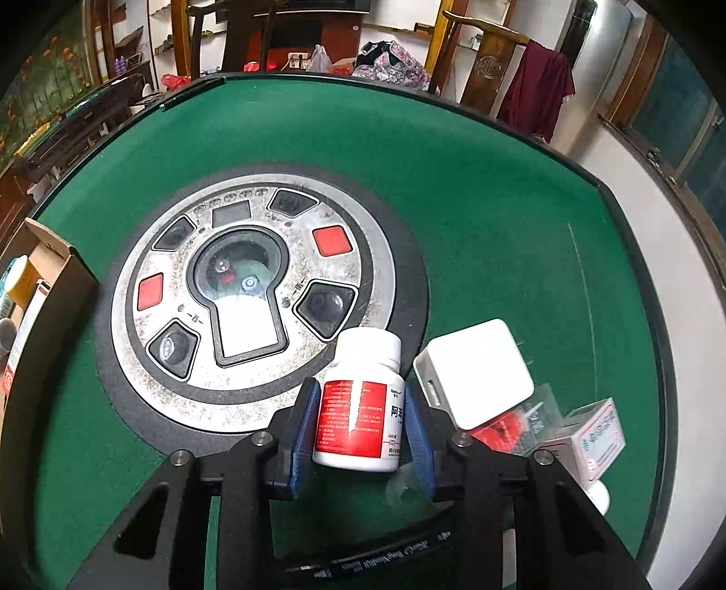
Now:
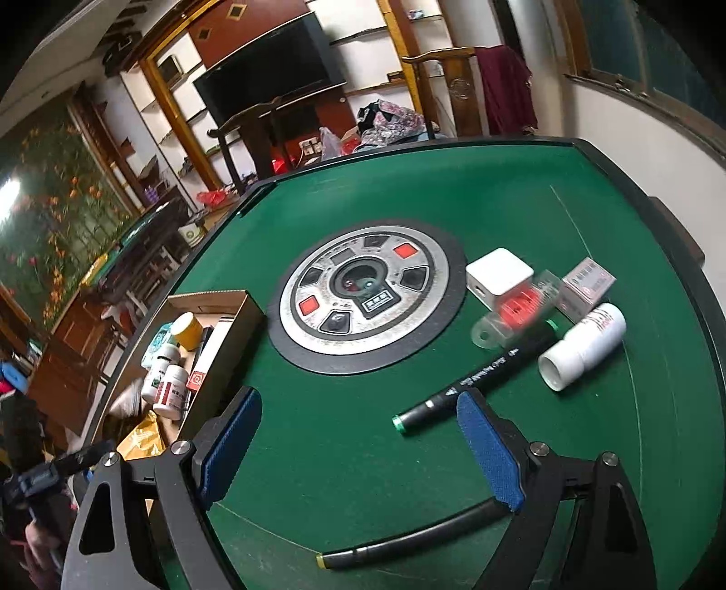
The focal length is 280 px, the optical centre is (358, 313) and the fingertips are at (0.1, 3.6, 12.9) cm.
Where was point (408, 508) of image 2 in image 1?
out of view
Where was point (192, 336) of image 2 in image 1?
[22, 294]
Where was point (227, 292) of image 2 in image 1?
[59, 241]
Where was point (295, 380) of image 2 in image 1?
[103, 420]
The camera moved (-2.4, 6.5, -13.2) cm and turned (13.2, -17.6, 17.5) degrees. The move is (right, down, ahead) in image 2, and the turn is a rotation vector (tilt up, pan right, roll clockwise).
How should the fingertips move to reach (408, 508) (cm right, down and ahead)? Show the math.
Match in image 1: out of view, so can't triangulate
Estimated depth: about 14.8 cm
Right of the camera: about 3.3 cm
Down from the camera: about 12.8 cm
Offset = (right, down, depth) - fingertips = (3.3, 12.8, 14.8) - (0.1, 3.6, 12.9) = (3.2, 9.2, 1.9) cm
Between the fingers? no
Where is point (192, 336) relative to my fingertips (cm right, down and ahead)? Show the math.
Match in image 1: (22, 294)
Lens distortion: too large to triangulate
Estimated depth: about 30.1 cm
Right of the camera: about -20.5 cm
Down from the camera: about 2.8 cm
Offset = (right, down, depth) - fingertips = (-20.5, 2.8, 30.1) - (0.1, 3.6, 12.9) = (-20.6, -0.8, 17.2) cm
Between the fingers? no
